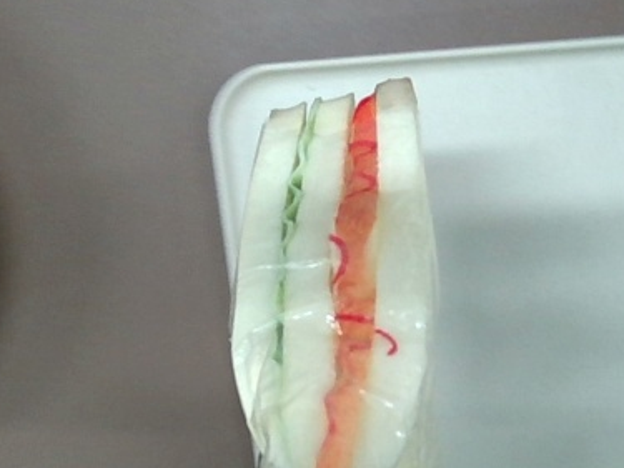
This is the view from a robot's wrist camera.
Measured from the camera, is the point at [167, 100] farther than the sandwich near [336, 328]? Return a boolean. True
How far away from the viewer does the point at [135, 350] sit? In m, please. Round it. Approximately 0.40 m.
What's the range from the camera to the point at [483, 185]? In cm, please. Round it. Approximately 34 cm.
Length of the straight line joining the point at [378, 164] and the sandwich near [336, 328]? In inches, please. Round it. Approximately 2 in.
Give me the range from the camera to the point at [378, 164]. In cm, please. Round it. Approximately 17 cm.
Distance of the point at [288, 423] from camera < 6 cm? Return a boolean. False
